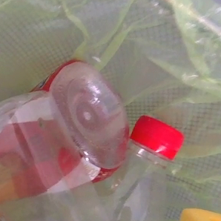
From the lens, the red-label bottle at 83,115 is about 17.1 cm away.
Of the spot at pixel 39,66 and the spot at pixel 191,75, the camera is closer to the spot at pixel 191,75.
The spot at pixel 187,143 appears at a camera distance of 19.0 cm.
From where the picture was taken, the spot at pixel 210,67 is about 15.1 cm away.
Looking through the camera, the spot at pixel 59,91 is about 16.7 cm away.
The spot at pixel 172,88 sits 17.0 cm from the camera.
